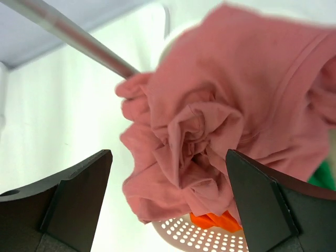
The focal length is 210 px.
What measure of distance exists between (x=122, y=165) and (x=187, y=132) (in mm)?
255

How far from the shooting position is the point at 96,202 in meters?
0.122

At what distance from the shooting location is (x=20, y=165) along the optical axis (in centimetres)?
54.4

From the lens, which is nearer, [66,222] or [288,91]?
[66,222]

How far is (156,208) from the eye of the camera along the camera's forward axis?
0.303 meters

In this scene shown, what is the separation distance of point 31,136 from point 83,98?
19.0cm

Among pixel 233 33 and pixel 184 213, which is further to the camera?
pixel 184 213

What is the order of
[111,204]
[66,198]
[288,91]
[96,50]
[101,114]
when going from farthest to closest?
[101,114]
[111,204]
[96,50]
[288,91]
[66,198]

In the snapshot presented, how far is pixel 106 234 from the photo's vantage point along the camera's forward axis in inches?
16.61

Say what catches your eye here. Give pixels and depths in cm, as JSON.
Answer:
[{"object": "t-shirt", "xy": [210, 115], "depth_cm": 19.3}]

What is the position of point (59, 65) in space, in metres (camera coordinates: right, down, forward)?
(-0.299, -0.171, 0.553)

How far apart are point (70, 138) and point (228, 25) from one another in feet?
1.446

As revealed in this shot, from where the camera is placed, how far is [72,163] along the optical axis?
1.584ft

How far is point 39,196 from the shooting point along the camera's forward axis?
7.2 centimetres

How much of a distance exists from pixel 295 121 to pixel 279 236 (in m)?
0.146

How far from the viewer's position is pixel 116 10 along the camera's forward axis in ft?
1.663

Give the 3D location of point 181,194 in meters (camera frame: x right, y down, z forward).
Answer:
(0.017, 0.095, 0.298)

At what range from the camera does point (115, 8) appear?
0.501 m
